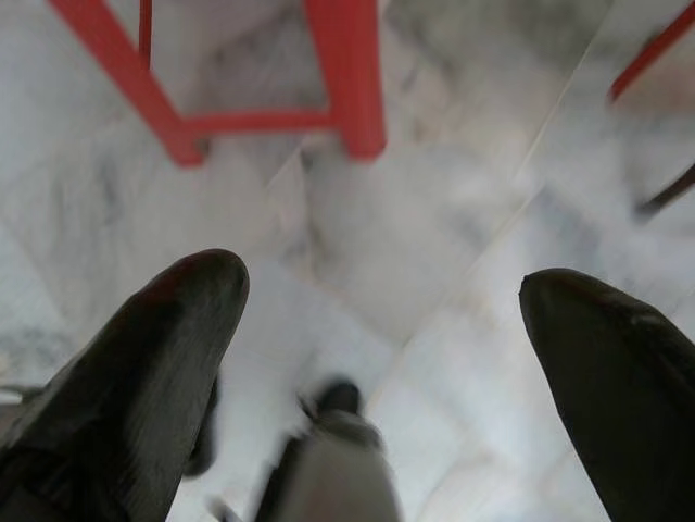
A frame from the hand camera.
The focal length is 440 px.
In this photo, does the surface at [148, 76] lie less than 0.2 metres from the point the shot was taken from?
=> No
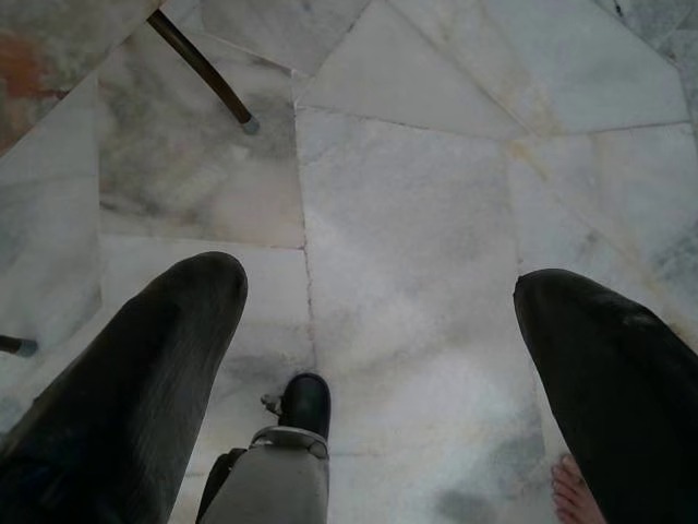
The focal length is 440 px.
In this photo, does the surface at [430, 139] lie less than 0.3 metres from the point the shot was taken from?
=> No
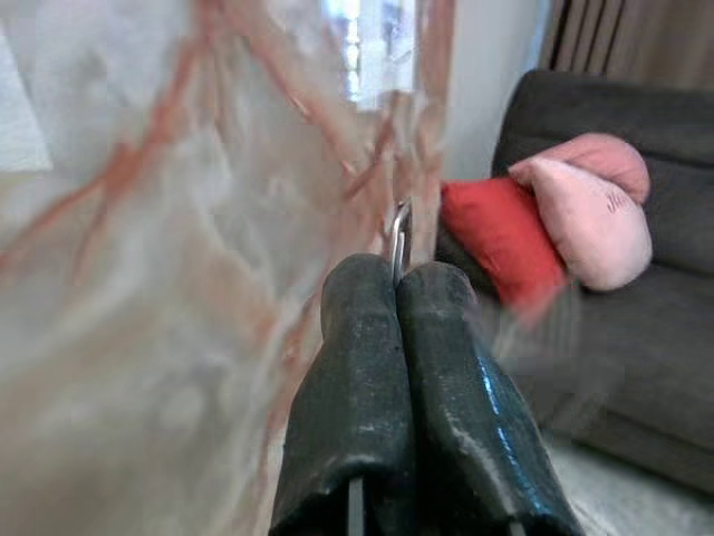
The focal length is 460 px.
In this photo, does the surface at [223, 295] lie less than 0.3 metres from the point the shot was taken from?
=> Yes
